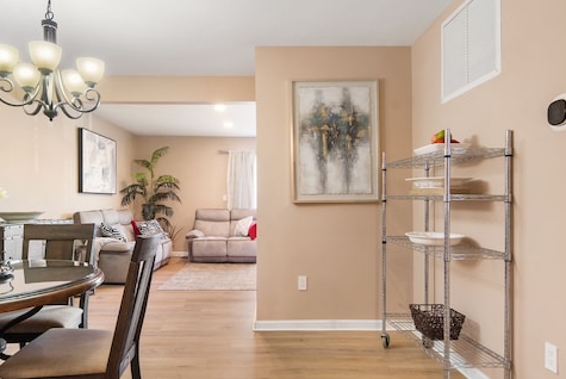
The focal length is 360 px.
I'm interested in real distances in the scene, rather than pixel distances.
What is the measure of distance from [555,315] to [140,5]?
2844mm

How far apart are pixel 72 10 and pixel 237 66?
1500 mm

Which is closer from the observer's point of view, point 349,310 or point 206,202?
point 349,310

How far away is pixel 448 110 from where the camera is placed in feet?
8.48

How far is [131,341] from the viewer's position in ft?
5.15

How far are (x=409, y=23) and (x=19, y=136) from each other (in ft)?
12.5

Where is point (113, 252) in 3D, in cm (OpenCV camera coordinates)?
(-224, 83, 458)

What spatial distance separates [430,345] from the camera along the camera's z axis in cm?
245

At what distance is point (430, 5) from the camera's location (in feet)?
8.34

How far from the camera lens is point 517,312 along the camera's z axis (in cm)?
191

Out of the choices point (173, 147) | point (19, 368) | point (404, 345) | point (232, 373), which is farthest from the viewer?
point (173, 147)

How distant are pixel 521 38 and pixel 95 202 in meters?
5.49

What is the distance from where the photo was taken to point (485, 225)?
2166mm

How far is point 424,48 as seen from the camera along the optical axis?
293 centimetres

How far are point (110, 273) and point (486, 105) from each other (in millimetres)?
4473

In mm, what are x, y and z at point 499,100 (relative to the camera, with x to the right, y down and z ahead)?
(1148, -473, 2045)

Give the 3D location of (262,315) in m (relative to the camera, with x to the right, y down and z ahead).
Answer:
(-0.18, 1.05, 3.01)

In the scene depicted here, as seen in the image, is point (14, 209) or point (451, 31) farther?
point (14, 209)

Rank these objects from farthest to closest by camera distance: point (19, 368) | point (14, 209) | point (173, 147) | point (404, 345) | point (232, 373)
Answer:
point (173, 147)
point (14, 209)
point (404, 345)
point (232, 373)
point (19, 368)

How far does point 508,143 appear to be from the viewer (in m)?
1.94

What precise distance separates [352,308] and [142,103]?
9.49ft

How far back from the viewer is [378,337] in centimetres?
289

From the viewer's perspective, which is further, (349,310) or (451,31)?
(349,310)
